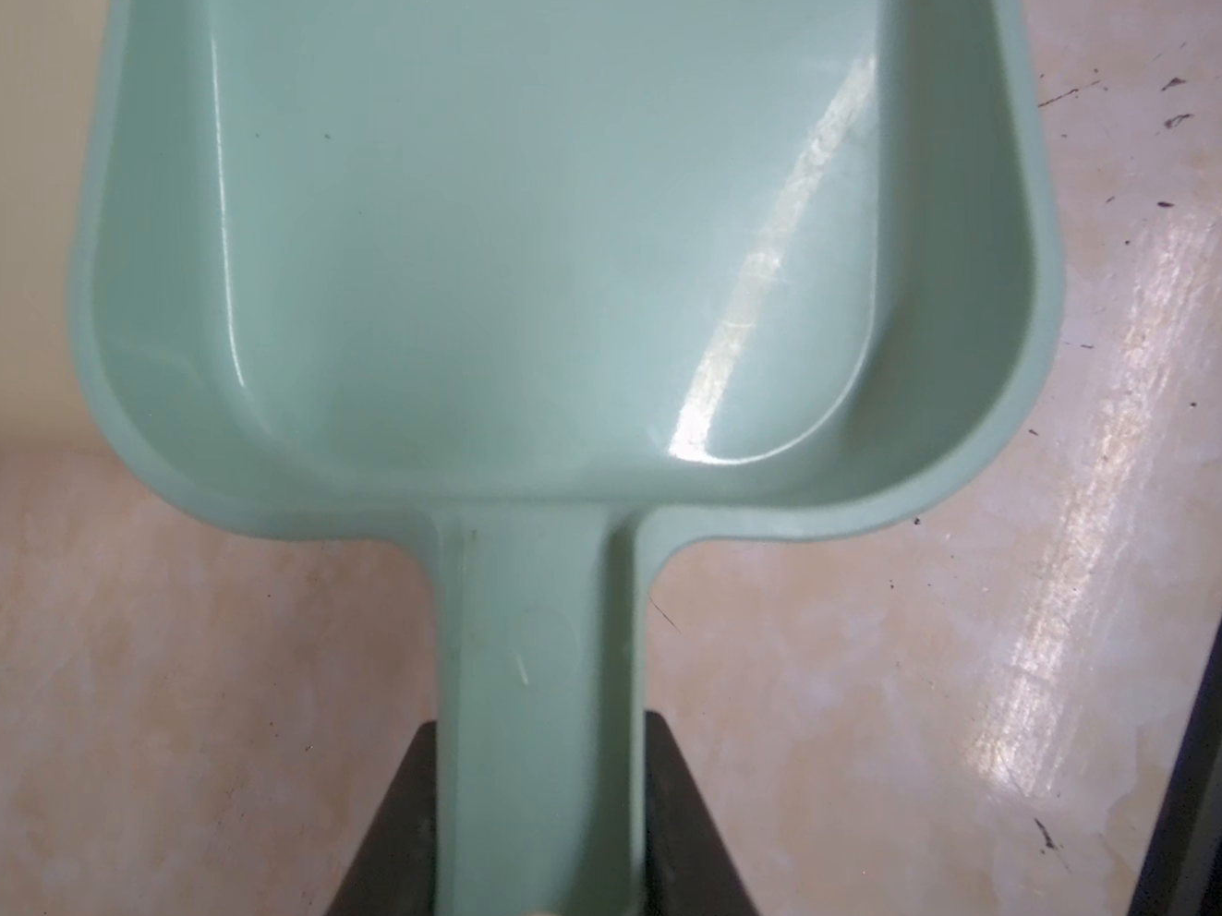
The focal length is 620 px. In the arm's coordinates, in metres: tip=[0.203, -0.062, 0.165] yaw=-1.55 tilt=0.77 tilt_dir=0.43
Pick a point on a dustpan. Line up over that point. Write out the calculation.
Dustpan: at (768, 281)
Spot straight below the gripper: (522, 765)
Gap right in the image ≈ 0.042 m
Gap up in the image ≈ 0.073 m
Image right, in the arm's axes = (cos(yaw), sin(yaw)) = (cos(-1.55), sin(-1.55)) = (0.021, -1.000)
Image up, in the arm's axes = (-sin(yaw), cos(yaw)) = (1.000, 0.021)
Move = gap right · image right + gap up · image up = 0.042 · (0.021, -1.000) + 0.073 · (1.000, 0.021) = (0.074, -0.040) m
Goal = tip + move = (0.203, -0.062) + (0.074, -0.040) = (0.277, -0.102) m
Distance to move = √(0.074² + (-0.040)²) = 0.084 m
Lined up to begin with (within 0.02 m)? 0.084 ≥ 0.02, so no
